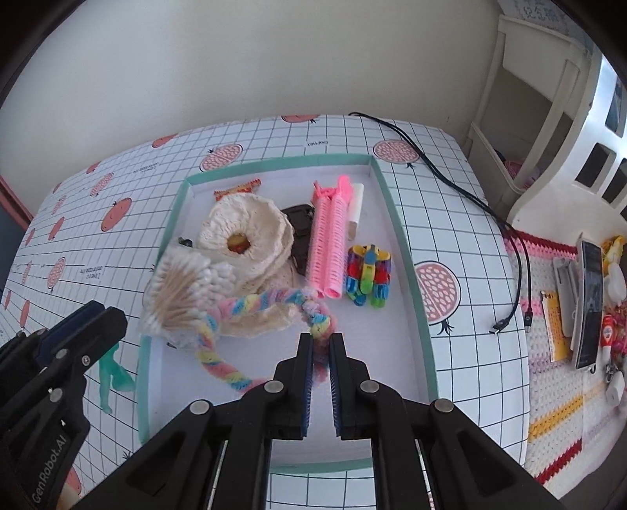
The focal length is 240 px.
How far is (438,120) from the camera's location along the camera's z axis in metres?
0.33

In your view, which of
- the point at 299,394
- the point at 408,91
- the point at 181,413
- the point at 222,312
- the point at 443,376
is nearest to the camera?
the point at 181,413

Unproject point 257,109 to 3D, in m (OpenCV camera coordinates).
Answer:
(-0.116, -0.340, 0.388)

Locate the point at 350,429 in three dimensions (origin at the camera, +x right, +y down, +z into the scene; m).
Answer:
(0.011, 0.048, 0.066)

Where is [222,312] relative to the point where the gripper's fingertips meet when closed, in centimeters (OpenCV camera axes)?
(-5.6, -1.7, 0.4)

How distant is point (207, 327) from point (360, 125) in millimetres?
355

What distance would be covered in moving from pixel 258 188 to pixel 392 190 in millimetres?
150

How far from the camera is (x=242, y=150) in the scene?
0.989ft

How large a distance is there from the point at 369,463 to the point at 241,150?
1.259 feet

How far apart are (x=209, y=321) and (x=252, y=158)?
0.810ft

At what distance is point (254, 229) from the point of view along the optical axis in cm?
18.8

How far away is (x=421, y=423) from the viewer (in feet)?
0.21

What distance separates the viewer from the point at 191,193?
245 millimetres

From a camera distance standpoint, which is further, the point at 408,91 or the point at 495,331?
the point at 408,91

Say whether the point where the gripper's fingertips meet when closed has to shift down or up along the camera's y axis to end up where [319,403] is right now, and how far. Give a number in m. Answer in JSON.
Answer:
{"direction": "down", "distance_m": 0.054}

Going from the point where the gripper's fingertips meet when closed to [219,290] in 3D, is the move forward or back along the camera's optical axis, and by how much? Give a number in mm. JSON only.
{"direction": "forward", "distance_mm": 23}

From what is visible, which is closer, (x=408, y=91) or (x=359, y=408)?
(x=359, y=408)

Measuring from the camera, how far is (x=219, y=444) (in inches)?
2.48

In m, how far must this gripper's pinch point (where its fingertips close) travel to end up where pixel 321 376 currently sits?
0.02

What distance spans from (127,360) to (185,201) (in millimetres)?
184

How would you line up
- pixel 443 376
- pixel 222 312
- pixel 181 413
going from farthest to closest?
1. pixel 443 376
2. pixel 222 312
3. pixel 181 413

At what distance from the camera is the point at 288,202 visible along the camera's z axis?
0.800ft

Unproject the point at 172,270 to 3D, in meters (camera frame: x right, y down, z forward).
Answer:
(-0.102, -0.006, 0.152)

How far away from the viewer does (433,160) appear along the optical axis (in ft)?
0.92

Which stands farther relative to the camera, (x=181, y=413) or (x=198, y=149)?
(x=198, y=149)

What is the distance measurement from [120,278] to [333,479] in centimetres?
29.9

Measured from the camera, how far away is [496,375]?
0.16 metres
